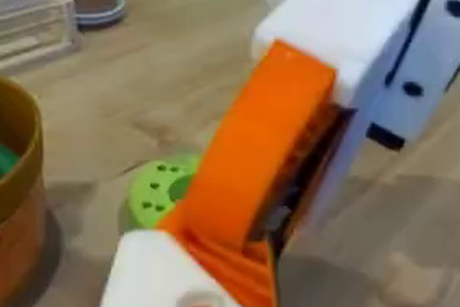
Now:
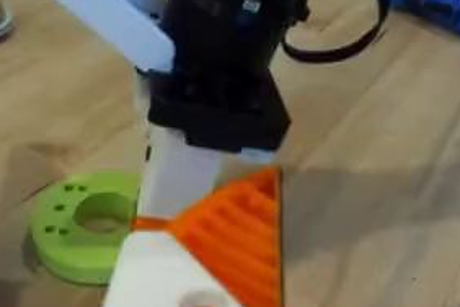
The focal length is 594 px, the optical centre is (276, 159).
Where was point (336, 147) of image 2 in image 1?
[423, 160]
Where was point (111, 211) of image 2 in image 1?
hidden
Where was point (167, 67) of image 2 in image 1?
hidden
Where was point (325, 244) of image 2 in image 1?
[404, 253]
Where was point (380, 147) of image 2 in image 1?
out of view
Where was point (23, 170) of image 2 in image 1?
[123, 146]
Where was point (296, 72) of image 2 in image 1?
hidden
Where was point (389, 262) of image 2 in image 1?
out of view
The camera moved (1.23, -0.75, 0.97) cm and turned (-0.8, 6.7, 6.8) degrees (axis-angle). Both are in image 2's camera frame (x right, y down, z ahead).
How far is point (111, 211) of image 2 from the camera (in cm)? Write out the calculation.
Match in image 1: hidden, so can't triangulate
Estimated depth ≈ 39.3 cm
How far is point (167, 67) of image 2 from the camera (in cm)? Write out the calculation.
Match in image 1: hidden, so can't triangulate
Estimated depth ≈ 25.9 cm
